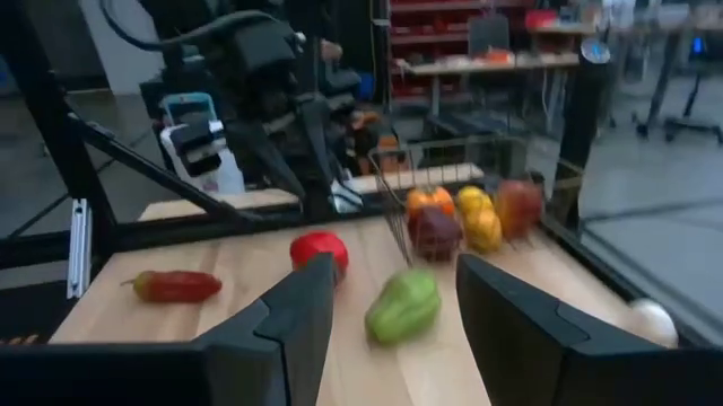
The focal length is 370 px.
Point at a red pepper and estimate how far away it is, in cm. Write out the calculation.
Location: (174, 287)
Endpoints: (133, 287), (220, 287)
Apparent size = 220 - 133 = 87 px
Real size ≈ 11.9 cm
Distance from the camera = focal length × real size / apparent size = 370 × 11.9 / 87 = 50.6 cm
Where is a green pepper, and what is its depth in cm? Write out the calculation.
Location: (402, 311)
Endpoints: (366, 321), (438, 291)
Apparent size = √((438 - 366)² + (321 - 291)²) = 78 px
Real size ≈ 9.1 cm
Distance from the camera = focal length × real size / apparent size = 370 × 9.1 / 78 = 43.2 cm
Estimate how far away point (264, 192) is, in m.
0.798
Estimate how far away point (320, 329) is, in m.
0.087
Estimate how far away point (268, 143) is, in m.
0.323
